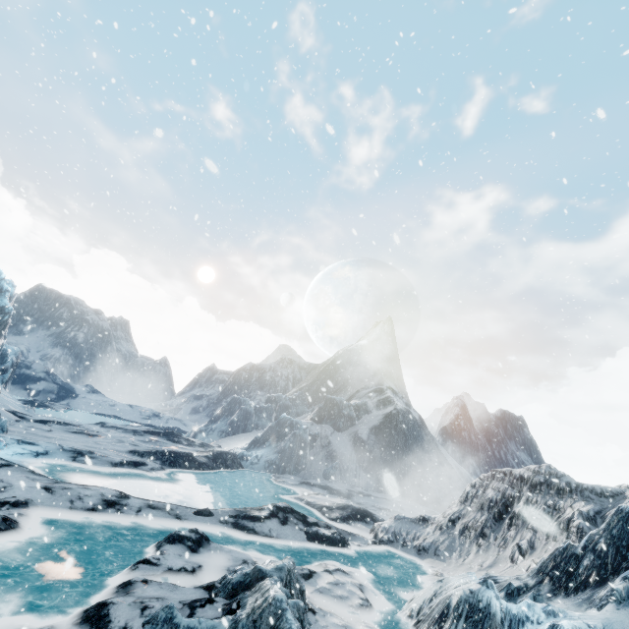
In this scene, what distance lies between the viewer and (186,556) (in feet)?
29.1

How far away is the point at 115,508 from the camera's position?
1109cm

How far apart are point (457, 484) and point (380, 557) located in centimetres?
2934

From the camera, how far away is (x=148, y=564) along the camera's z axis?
7832 millimetres

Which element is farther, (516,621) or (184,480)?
(184,480)

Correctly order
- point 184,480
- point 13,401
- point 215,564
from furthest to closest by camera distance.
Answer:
point 13,401
point 184,480
point 215,564

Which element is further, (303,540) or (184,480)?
(184,480)

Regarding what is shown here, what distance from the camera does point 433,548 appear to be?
14.7 m

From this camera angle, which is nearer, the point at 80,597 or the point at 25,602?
the point at 25,602

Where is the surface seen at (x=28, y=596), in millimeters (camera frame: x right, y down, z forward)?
(-5740, 5641, 6301)

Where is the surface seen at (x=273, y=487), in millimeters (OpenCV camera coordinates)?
(-3198, 13599, 24656)

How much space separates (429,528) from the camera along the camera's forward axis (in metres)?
16.2

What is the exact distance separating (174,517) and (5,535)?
512 centimetres

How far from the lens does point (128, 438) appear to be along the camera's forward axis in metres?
28.9

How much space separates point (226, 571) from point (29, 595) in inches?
168

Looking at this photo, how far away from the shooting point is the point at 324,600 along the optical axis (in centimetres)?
839

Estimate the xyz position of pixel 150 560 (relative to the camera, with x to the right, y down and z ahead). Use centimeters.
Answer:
(-413, 622, 795)

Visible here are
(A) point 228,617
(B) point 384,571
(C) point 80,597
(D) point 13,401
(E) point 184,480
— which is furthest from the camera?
(D) point 13,401

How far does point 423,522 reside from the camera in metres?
16.6

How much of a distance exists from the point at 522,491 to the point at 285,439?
25243mm

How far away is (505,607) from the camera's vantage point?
25.5ft

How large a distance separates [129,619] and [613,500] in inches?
707

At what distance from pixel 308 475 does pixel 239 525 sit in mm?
22515
